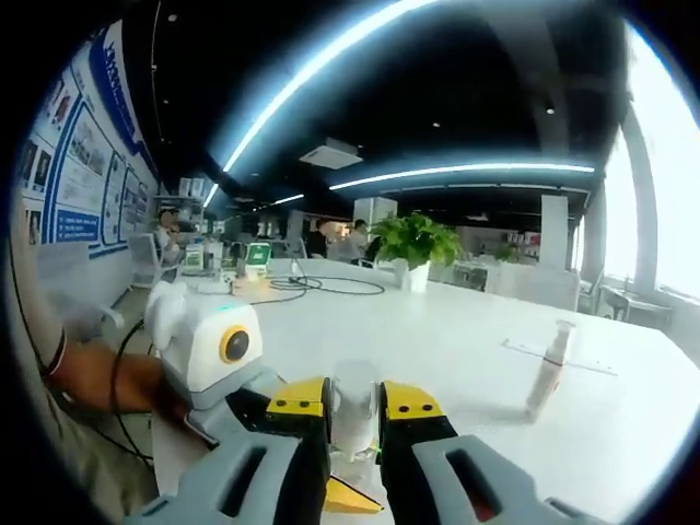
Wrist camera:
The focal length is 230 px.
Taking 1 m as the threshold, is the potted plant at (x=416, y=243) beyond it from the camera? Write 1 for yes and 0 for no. 0
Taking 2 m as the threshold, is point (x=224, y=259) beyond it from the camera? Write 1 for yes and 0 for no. 0
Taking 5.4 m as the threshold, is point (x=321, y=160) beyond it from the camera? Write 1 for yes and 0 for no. 0
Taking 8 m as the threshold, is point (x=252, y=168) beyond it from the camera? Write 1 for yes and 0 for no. 0
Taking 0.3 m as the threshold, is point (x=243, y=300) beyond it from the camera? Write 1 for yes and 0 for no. 1
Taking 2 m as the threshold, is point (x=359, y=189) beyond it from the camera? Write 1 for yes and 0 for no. 1
